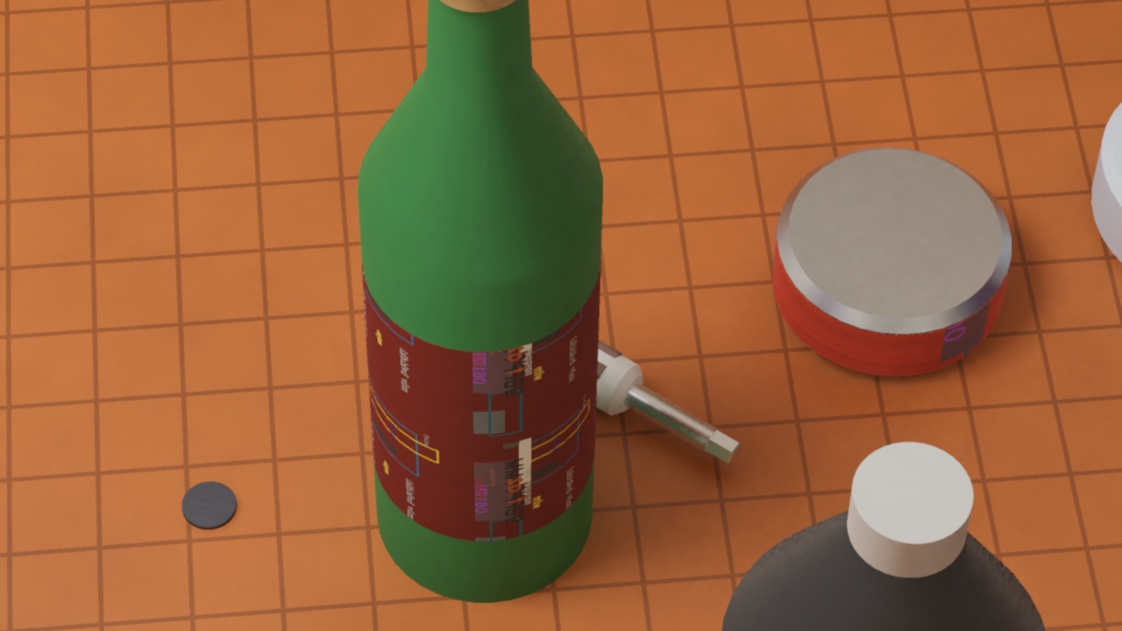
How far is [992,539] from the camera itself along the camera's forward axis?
1218 millimetres

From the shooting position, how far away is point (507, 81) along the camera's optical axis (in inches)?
39.86

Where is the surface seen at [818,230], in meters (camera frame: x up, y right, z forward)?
(0.031, 0.093, 1.253)

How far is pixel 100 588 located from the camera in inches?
47.34

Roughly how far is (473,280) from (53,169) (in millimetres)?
312

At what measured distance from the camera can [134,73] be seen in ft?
4.392

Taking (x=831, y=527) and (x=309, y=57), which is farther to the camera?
(x=309, y=57)

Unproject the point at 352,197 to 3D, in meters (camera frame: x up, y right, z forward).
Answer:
(0.044, -0.078, 1.304)

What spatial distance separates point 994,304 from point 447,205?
28.6 centimetres

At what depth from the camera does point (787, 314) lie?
49.69 inches

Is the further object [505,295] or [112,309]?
[112,309]

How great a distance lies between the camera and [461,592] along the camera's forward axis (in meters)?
1.196

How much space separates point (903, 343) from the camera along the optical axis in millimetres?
1236

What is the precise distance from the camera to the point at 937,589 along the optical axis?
2.851 ft

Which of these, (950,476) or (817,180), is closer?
(950,476)

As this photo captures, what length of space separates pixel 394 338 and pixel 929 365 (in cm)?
24.4

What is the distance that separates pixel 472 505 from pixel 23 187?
10.14 inches

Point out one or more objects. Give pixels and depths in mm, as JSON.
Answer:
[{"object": "coin", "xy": [209, 505], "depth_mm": 1221}]
